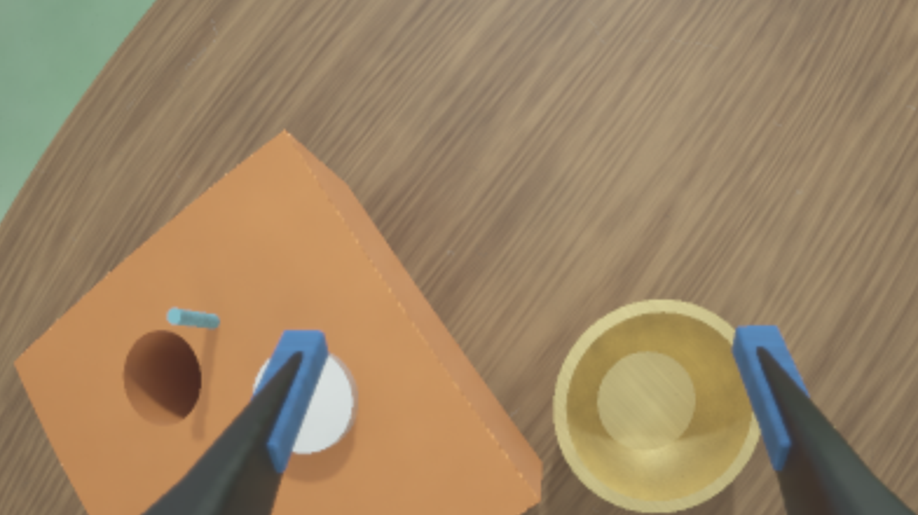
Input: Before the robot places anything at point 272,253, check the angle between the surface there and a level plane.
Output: 0 degrees.
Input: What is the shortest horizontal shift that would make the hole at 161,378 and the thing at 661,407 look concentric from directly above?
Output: 17.7 cm.
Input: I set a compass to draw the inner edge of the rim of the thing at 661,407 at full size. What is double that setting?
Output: 7.1 cm.
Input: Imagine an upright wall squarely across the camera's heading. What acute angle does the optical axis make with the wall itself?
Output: 11 degrees.
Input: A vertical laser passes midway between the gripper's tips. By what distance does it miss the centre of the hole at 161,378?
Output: 13.1 cm.
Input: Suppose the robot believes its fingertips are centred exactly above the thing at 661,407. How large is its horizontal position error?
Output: 5.1 cm.
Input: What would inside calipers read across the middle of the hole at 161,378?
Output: 3.4 cm.
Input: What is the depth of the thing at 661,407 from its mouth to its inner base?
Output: 3.7 cm.
